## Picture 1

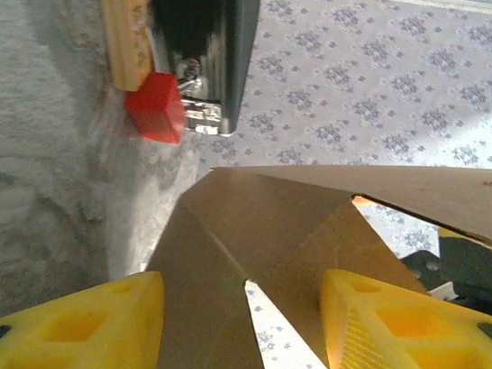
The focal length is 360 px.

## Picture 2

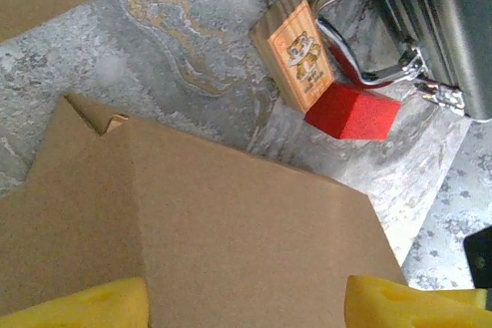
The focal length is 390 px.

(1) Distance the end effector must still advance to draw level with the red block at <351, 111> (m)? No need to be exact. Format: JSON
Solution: {"result_m": 0.15}
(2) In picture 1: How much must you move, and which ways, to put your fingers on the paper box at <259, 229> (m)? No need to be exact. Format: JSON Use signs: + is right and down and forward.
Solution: {"right_m": 0.01, "down_m": 0.00, "forward_m": 0.02}
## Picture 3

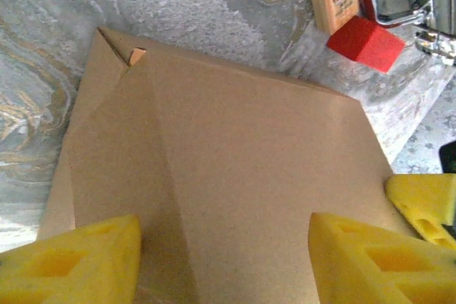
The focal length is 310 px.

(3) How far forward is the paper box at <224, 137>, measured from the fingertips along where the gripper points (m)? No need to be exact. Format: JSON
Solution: {"result_m": 0.04}
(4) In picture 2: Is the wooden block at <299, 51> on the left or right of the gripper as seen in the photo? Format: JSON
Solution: {"result": "right"}
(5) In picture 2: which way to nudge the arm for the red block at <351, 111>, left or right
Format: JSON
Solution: {"result": "right"}
